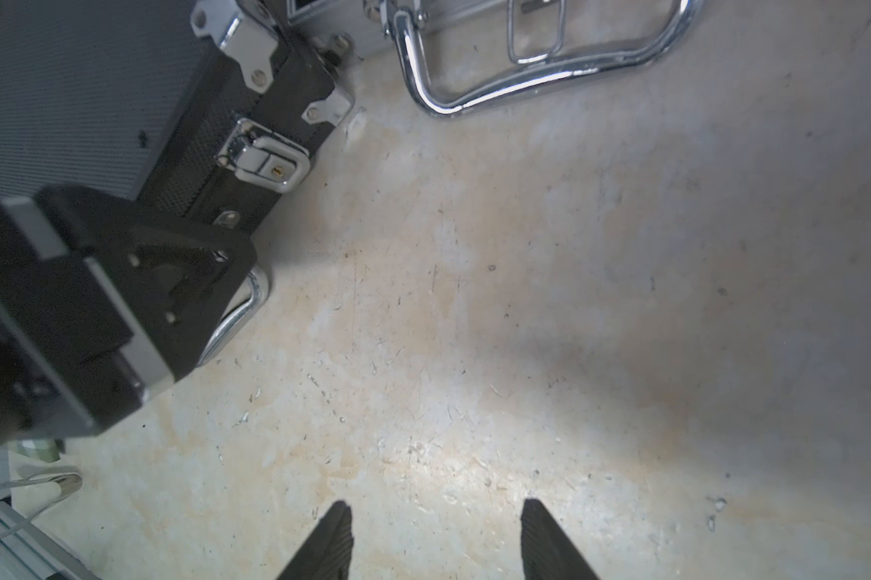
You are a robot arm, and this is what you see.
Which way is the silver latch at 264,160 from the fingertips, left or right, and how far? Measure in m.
left 0.085
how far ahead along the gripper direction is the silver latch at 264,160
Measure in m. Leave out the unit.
0.108
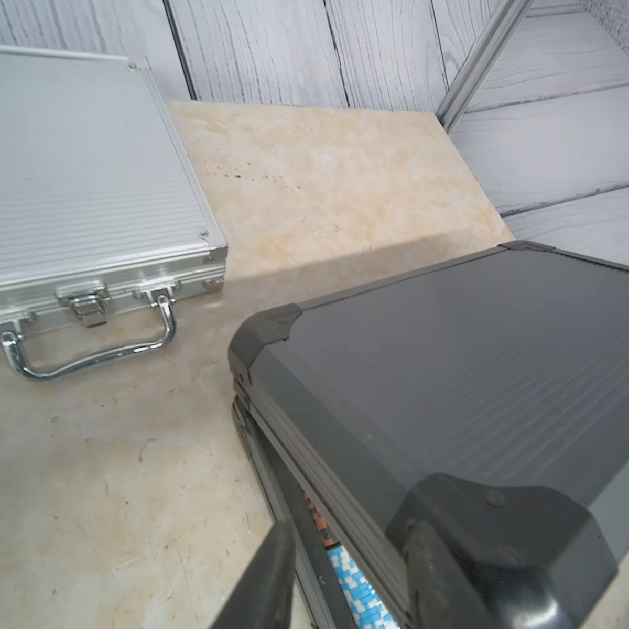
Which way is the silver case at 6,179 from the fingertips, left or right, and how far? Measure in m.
left 0.216
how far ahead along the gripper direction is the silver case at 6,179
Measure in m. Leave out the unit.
0.183
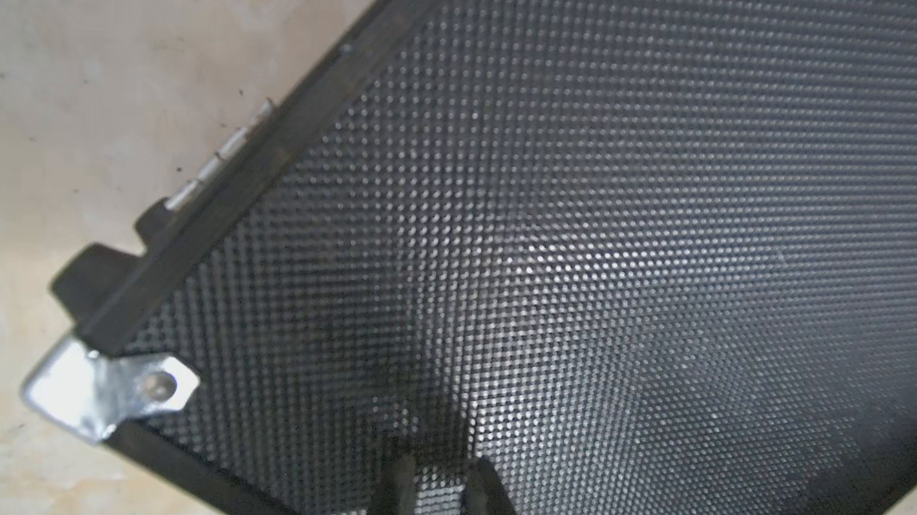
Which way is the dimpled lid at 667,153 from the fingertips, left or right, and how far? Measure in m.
right 0.045
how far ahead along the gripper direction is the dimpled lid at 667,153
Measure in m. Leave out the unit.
0.013
